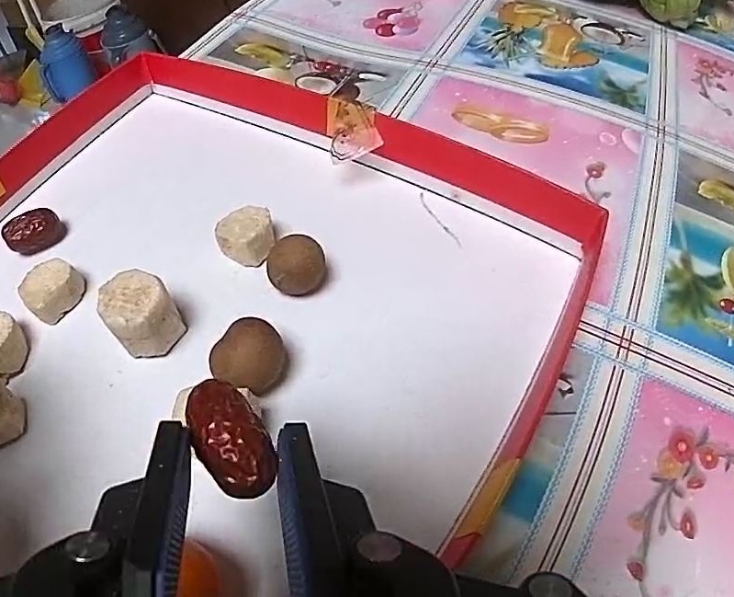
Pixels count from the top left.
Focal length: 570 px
From the lens, the spot at column 369, row 146 is about 9in away.
When the red date at pixel column 232, row 442 and the tray at pixel column 534, row 212 are compared by distance to the camera, the closer is the red date.
The z-distance from the camera to the spot at column 238, row 549 is 6in.
